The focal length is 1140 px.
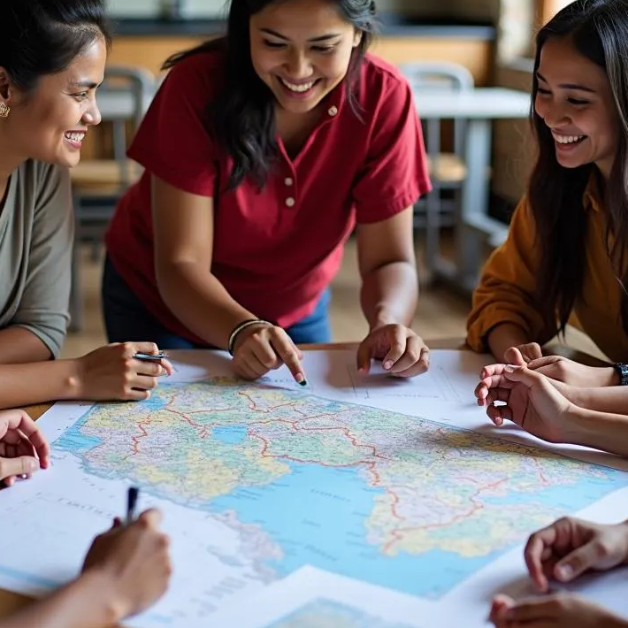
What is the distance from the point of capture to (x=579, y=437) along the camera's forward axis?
4.75ft

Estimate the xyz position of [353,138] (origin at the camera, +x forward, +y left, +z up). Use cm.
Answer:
(203, -7, 31)

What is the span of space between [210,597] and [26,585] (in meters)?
0.18

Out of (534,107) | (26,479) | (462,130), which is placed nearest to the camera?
(26,479)

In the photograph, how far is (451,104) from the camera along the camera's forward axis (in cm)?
456

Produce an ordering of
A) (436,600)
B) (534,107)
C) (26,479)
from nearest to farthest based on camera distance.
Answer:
1. (436,600)
2. (26,479)
3. (534,107)

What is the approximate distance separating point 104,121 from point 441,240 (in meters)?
1.95

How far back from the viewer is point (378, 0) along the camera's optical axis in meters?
6.42

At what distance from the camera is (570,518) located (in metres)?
1.15

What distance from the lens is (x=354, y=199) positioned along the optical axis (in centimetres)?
208

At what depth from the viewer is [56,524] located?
3.97 feet

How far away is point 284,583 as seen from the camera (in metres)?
1.08

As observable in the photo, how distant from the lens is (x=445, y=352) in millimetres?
1851

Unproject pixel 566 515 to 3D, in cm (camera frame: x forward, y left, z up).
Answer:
(125, -27, -22)

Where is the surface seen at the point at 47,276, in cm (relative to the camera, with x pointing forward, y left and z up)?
(178, 42, 6)

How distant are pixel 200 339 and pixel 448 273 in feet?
10.5

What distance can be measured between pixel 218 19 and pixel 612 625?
5256 mm

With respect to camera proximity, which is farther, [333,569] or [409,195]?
[409,195]

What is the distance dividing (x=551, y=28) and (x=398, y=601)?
1027 mm

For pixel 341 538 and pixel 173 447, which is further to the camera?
pixel 173 447

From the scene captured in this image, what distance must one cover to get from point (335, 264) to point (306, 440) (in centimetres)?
81

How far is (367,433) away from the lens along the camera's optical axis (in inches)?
58.1
